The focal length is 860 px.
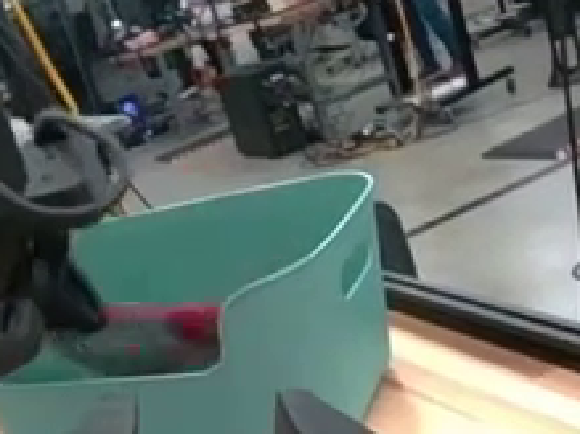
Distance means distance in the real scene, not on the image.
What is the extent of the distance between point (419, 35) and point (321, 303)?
4.075m

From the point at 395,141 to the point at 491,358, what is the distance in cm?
393.8

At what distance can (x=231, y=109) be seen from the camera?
4668 mm

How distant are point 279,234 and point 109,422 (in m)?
0.523

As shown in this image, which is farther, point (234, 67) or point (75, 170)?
point (234, 67)

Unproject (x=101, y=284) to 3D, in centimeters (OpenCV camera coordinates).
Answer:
(-15.2, 5.4, 68.1)

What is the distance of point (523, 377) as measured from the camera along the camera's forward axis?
50.6 centimetres

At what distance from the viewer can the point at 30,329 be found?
0.436m

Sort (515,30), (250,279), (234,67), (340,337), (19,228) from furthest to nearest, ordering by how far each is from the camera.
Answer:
(515,30), (234,67), (250,279), (340,337), (19,228)

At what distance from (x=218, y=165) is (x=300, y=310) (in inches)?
164.48

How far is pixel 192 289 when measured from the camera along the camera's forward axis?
2.142 feet

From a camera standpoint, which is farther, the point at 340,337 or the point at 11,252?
the point at 340,337

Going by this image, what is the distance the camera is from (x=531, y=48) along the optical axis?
5.113m

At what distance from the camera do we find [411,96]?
4453 millimetres

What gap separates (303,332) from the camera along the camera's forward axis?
0.482m

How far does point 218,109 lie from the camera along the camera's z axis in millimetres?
5161

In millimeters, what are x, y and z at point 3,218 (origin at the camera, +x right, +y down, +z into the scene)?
(-141, 0, 410)

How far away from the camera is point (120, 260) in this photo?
2.201ft

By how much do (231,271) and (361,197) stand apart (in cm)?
15.2

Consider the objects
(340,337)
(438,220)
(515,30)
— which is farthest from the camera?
(515,30)

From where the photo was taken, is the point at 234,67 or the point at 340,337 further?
the point at 234,67

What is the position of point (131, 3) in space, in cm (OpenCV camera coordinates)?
(-94.3, -124.7, 506.3)

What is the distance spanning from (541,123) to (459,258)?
1.405 m
